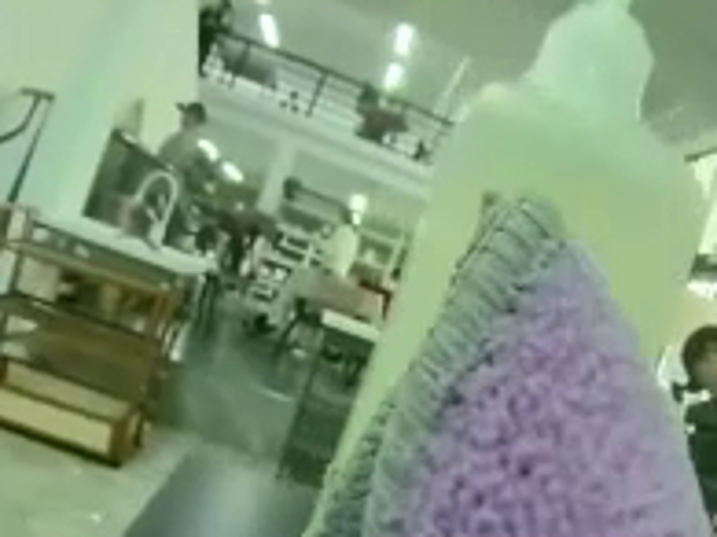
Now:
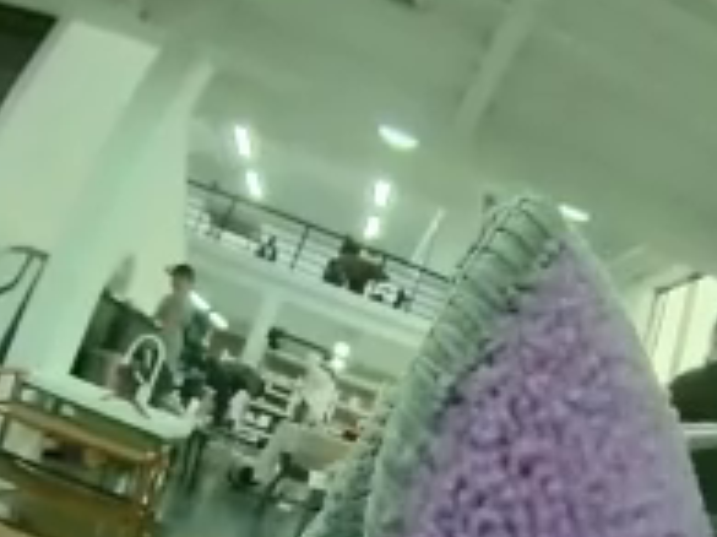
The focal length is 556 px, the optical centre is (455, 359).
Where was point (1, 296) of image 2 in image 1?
[10, 141]
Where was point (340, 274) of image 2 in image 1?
[358, 123]
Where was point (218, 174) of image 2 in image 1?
[231, 16]
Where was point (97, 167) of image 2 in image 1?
[103, 1]
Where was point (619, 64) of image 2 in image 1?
out of view
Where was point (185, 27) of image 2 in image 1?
out of view
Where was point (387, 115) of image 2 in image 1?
out of view
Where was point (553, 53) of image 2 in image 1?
out of view
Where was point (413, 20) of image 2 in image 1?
out of view
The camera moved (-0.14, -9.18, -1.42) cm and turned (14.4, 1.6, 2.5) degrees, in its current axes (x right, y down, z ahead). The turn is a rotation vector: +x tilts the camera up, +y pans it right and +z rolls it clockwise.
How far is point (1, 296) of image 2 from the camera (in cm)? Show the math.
In image 1: (10, 141)
Lens distortion: too large to triangulate
Estimated depth ≈ 263.0 cm
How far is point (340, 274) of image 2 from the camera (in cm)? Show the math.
In image 1: (358, 123)
Lens distortion: too large to triangulate
Estimated depth ≈ 479.6 cm
